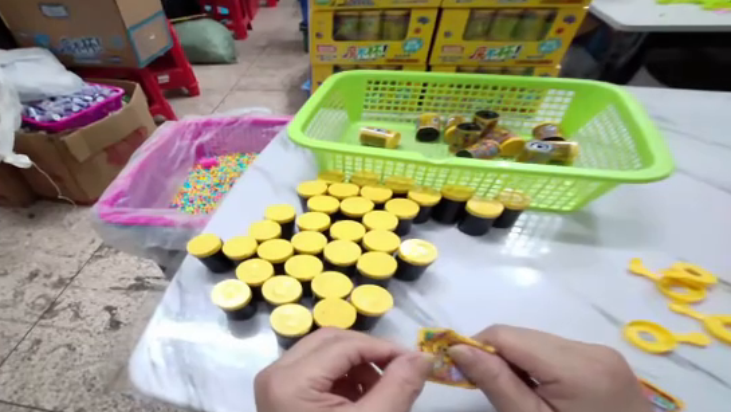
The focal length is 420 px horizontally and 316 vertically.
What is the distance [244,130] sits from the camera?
2.320 ft

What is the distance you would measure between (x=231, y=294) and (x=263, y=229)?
8.7 cm

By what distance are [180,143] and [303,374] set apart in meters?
0.601

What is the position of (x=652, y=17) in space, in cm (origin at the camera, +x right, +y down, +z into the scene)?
(57.6, -51.8, 106.9)

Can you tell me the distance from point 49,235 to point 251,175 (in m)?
1.265

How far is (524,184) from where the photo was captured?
17.48 inches

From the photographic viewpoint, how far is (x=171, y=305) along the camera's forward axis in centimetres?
34.0

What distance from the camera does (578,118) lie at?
0.591 meters

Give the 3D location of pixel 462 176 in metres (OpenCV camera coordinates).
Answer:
(0.091, -0.038, 0.454)

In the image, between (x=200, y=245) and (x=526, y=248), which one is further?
(x=526, y=248)

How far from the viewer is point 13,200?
1.383m

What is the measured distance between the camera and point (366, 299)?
0.319 m

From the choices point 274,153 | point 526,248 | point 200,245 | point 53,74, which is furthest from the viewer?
point 53,74

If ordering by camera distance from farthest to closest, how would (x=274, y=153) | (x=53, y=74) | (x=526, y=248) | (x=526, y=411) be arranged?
(x=53, y=74)
(x=274, y=153)
(x=526, y=248)
(x=526, y=411)

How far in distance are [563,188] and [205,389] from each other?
0.393 m

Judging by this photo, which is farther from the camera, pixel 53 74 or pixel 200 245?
pixel 53 74

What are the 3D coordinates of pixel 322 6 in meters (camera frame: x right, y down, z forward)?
(-0.061, -0.340, 0.562)

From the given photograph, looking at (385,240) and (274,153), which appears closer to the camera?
(385,240)

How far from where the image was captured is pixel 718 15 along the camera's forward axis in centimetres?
109.7

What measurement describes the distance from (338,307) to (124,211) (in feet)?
1.133

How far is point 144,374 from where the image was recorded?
0.286m

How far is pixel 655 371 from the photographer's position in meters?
0.352

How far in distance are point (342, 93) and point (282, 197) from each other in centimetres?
22.1
